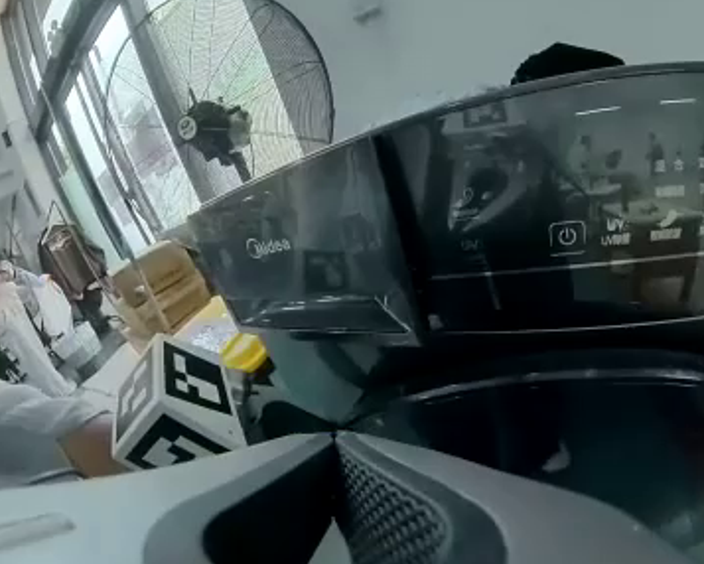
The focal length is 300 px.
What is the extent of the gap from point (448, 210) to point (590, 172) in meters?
0.07

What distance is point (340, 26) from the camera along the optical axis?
75.8cm

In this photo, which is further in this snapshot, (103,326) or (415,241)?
(103,326)

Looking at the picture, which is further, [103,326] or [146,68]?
[103,326]

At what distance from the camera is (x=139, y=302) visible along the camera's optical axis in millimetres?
966

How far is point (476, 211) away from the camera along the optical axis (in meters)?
0.15

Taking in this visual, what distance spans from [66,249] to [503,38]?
3929mm

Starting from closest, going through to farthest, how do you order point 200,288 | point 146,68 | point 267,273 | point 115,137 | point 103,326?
1. point 267,273
2. point 200,288
3. point 146,68
4. point 115,137
5. point 103,326

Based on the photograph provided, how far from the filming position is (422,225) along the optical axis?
0.17 metres

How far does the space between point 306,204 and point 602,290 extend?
0.18 meters

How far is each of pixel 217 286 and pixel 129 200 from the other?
8.373 feet

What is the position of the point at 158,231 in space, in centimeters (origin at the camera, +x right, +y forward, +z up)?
(-155.7, 213.6, 42.0)

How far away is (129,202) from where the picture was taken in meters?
2.06

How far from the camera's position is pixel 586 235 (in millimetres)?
130

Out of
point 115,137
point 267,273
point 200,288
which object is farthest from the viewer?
point 115,137

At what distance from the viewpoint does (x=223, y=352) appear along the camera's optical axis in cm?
62.2

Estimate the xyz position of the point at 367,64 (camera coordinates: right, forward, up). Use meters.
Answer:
(0.053, 0.795, 0.660)

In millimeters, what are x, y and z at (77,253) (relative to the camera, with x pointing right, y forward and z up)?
(-2993, 2547, 344)

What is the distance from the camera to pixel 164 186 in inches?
74.12

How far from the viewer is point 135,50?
1.39 meters

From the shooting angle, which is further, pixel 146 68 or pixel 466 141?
pixel 146 68

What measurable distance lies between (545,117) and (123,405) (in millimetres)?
296

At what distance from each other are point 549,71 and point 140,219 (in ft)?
8.96
